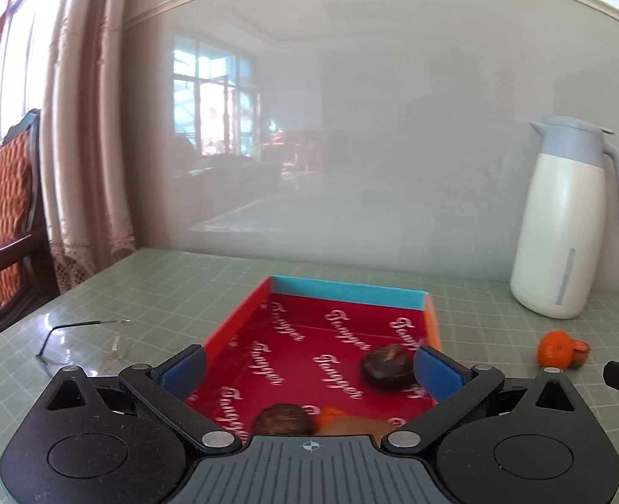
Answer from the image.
Let me check the distance from the spot at (309, 174) to the spot at (204, 144). (Unit: inches)
Answer:
8.2 inches
Tell me if the spot at (204, 144) is beyond 40 inches from the camera. (Y/N)
Answer:
N
How far is it from the spot at (155, 409) over to the spot at (142, 438) in inches?
Answer:
0.5 inches
how far apart the spot at (180, 29) and the spot at (497, 221)
(Unit: inches)
Answer:
26.3 inches
Let me know how far beyond the spot at (142, 438) the spot at (180, 29) sits along the viewing direction. (Unit: inches)
Answer:
16.5 inches
